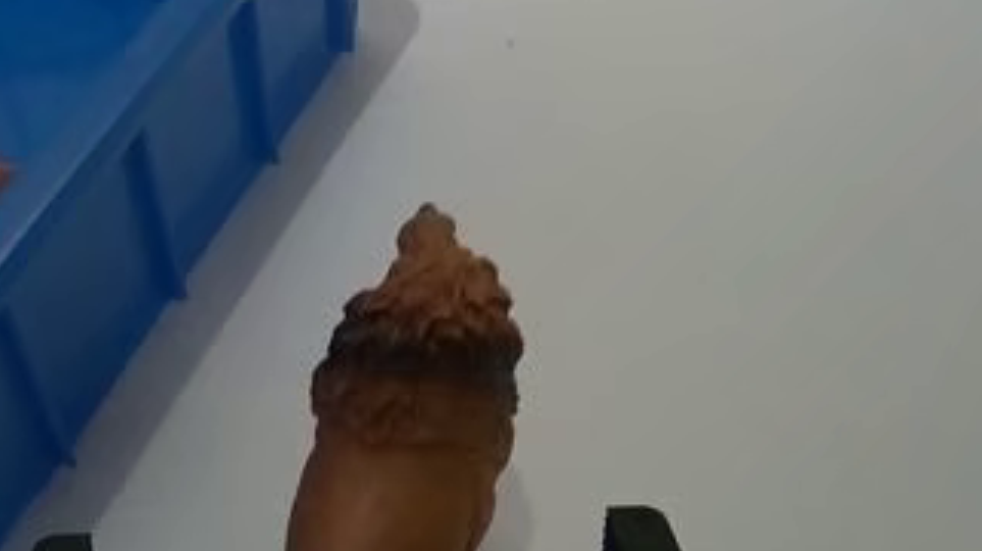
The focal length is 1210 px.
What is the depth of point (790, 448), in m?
0.244
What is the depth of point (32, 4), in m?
0.345
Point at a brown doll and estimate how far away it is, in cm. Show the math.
Position in the image: (414, 393)
Opposite edges: (296, 495), (476, 545)
Apparent span = √((476 − 296)² + (545 − 495)²) = 187 px
Actual span ≈ 3.0 cm
Distance from the camera = focal length × actual span ÷ apparent span = 1210 × 3.0 ÷ 187 = 19.4 cm
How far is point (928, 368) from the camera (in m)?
0.255
